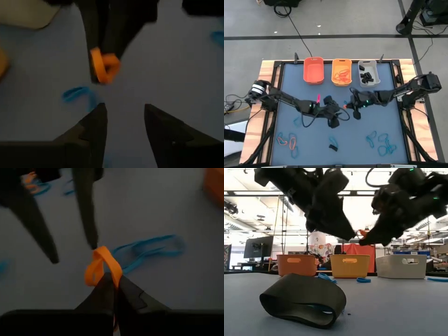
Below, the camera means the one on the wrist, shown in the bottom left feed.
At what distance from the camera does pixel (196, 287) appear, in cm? 19.3 cm
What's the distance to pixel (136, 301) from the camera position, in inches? 2.6 in
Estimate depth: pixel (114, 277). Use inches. 3.6 in
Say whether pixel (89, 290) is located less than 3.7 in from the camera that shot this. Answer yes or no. no
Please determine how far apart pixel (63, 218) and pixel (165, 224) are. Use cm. 19.3 cm
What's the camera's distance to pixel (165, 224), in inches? 10.5 in
